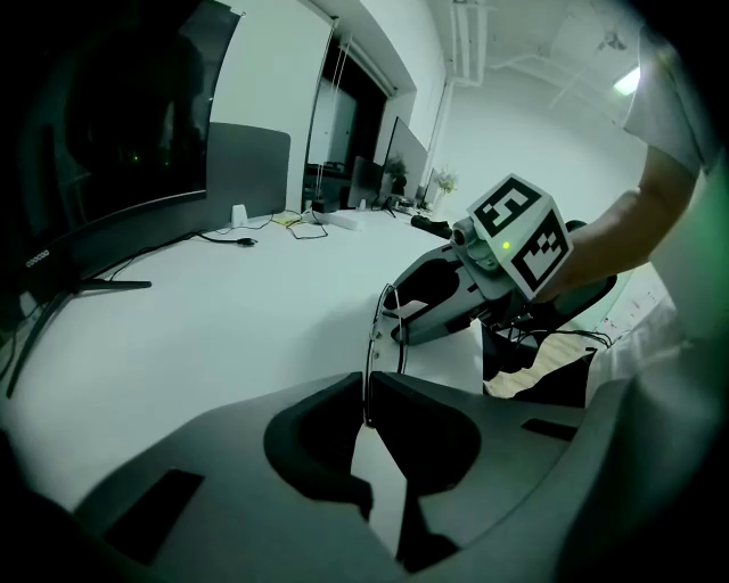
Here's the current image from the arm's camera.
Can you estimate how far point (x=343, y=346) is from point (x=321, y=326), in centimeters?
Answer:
3.7 cm.
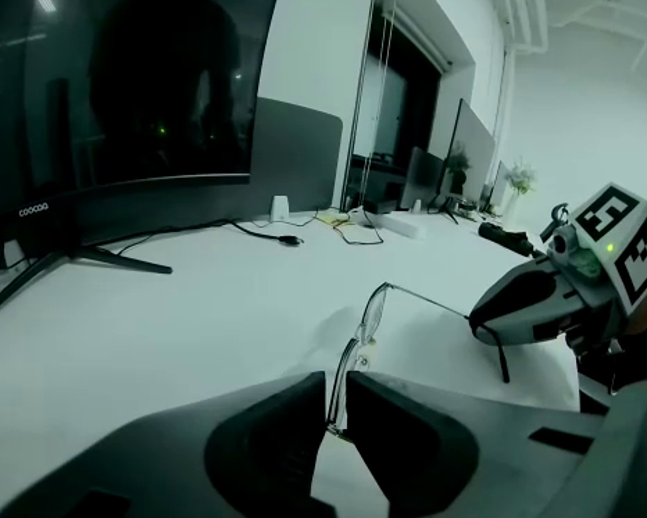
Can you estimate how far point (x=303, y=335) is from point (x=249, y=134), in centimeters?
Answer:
30.6 cm.
